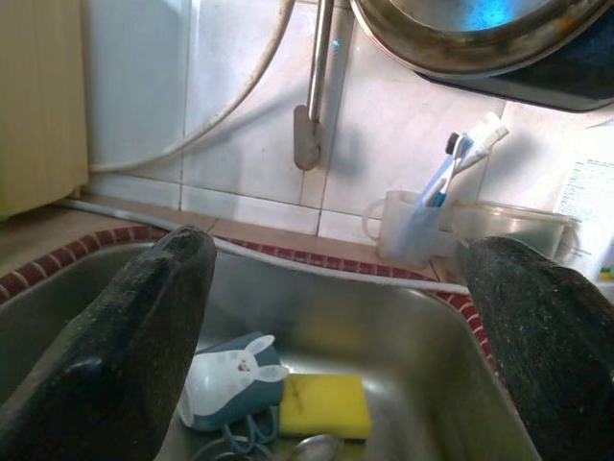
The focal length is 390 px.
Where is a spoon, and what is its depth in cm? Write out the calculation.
Position in the image: (309, 446)
Opposite edges: (295, 447), (341, 447)
Size in the image = 341 - 295 = 46 px
Physical size ≈ 4.5 cm
Distance from the camera = focal length · physical size / size in the image = 390 · 4.5 / 46 = 38.2 cm
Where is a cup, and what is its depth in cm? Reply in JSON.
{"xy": [229, 380], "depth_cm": 36.8}
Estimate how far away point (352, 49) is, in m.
0.443
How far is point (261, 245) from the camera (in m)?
0.453
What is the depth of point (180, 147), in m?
0.479
